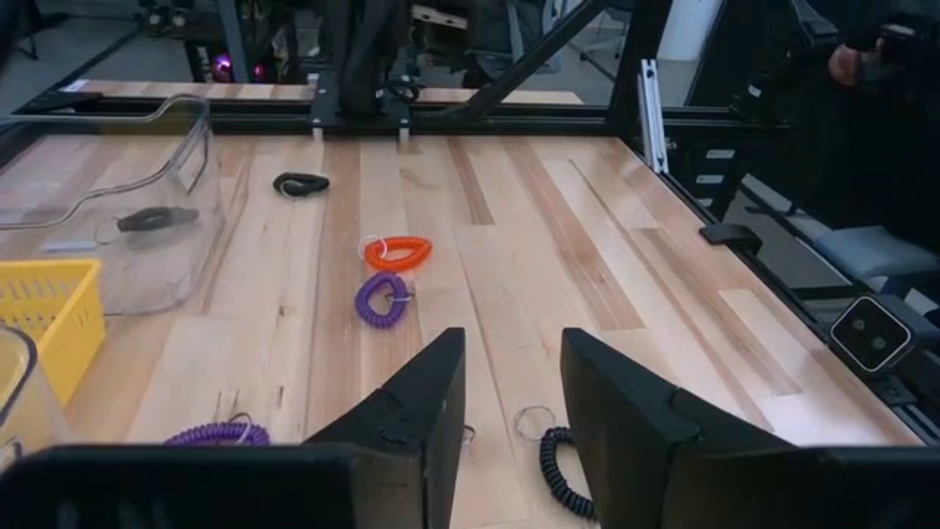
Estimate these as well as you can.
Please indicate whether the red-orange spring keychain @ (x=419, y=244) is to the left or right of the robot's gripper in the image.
Left.

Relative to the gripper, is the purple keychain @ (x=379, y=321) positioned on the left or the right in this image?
Left.

